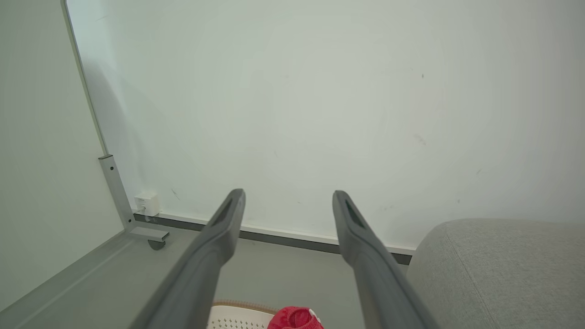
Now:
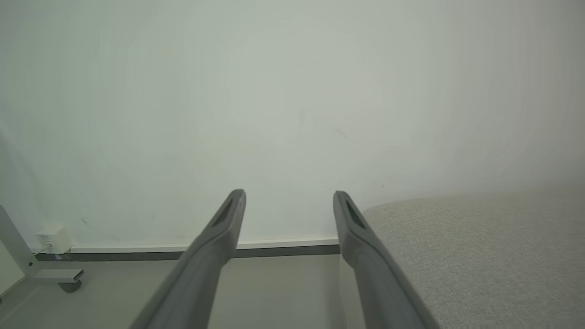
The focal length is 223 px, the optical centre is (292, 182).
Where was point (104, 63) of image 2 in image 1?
[215, 60]
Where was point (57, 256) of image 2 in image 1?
[147, 218]
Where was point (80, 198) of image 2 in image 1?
[174, 172]
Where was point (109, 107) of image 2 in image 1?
[212, 98]
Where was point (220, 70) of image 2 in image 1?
[314, 72]
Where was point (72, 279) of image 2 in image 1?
[160, 239]
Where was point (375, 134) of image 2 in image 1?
[461, 146]
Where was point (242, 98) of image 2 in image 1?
[329, 99]
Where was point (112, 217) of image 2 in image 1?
[197, 192]
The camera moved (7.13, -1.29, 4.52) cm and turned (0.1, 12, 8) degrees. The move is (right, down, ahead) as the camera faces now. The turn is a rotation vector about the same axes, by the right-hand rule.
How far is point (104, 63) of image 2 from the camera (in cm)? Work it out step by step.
Same point in image 1: (215, 60)
Lens distortion: too large to triangulate
Estimated depth ~ 55.4 cm
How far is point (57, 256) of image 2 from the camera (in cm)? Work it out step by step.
Same point in image 1: (147, 218)
Lens distortion: too large to triangulate
Estimated depth ~ 79.6 cm
